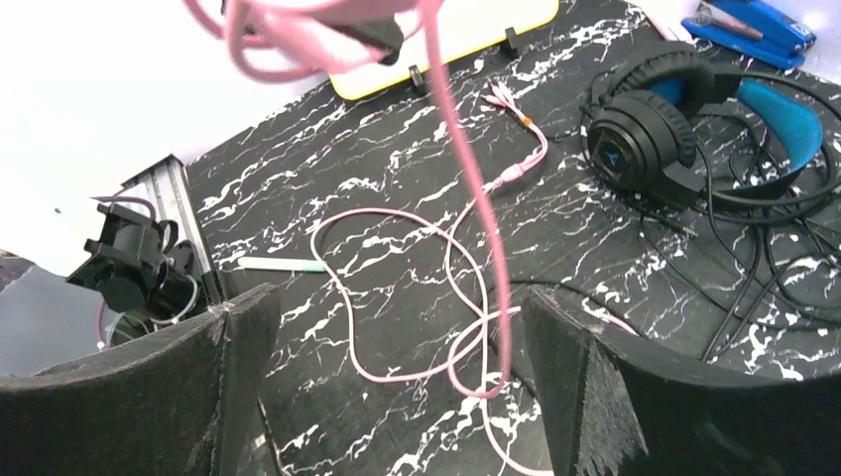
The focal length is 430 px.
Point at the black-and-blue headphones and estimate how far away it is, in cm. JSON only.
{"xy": [641, 136], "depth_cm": 38.9}
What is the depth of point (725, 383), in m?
0.060
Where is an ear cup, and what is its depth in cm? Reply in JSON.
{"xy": [666, 69], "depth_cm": 41.4}
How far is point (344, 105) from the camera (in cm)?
67.8
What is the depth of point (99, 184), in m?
0.687
